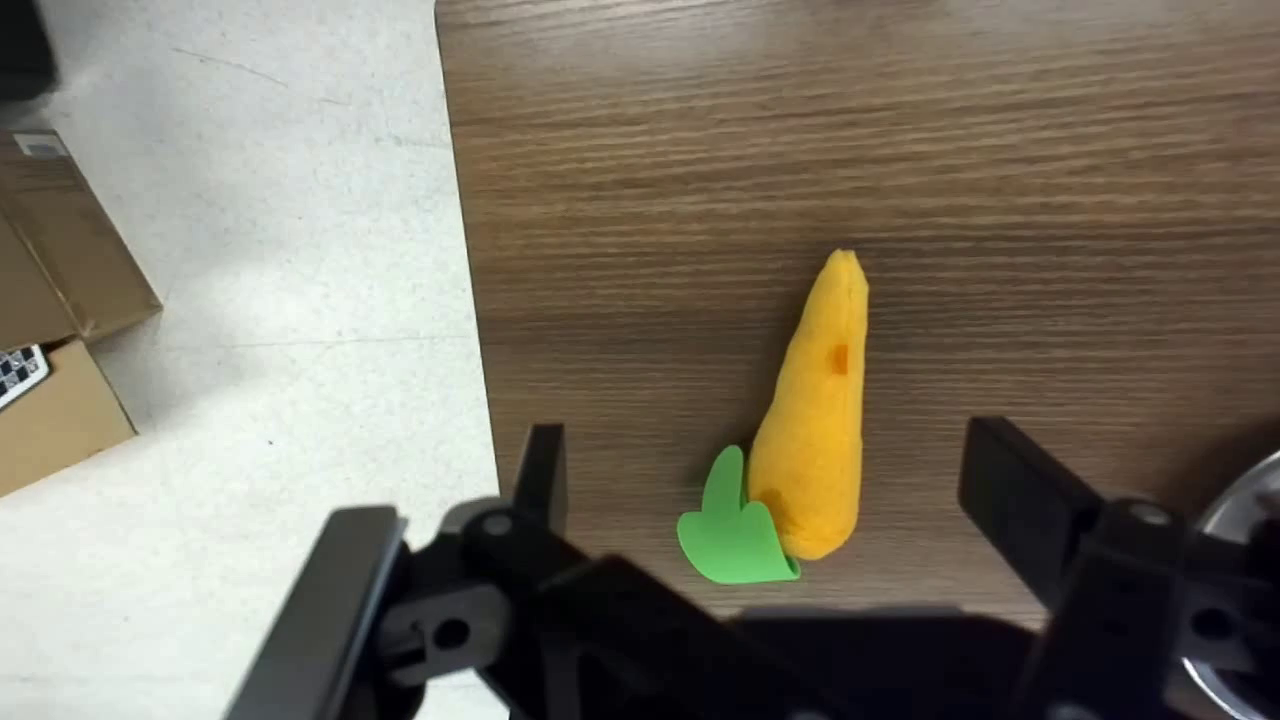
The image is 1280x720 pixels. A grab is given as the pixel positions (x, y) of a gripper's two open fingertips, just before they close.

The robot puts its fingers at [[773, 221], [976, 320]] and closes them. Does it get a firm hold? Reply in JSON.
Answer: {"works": false, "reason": "off_balance"}

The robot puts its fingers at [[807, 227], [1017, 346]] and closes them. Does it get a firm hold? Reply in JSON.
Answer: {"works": false, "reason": "slips"}

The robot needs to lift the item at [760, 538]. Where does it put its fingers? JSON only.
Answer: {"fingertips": [[693, 429], [903, 508]]}

